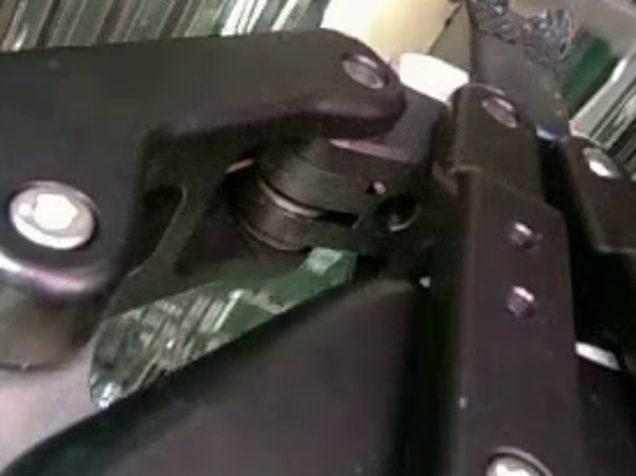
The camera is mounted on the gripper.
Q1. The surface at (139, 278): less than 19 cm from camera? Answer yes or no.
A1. Yes

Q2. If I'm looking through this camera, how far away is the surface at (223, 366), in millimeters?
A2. Approximately 72 mm.

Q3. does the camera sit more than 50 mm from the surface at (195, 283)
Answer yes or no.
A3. Yes

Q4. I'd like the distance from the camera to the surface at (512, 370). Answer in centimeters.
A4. It's 7.3 cm away.

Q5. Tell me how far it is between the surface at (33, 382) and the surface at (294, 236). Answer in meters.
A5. About 0.042 m.

